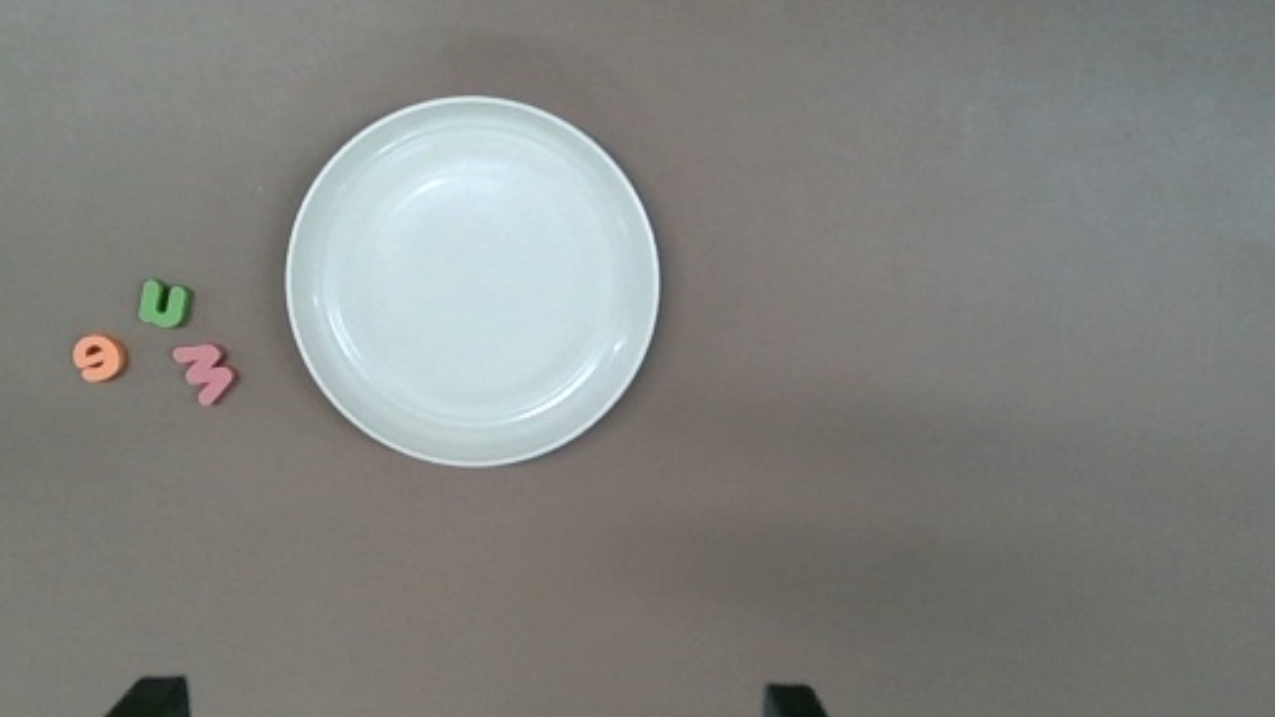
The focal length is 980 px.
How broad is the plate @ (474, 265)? 196mm.
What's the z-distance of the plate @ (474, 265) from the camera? 535mm.
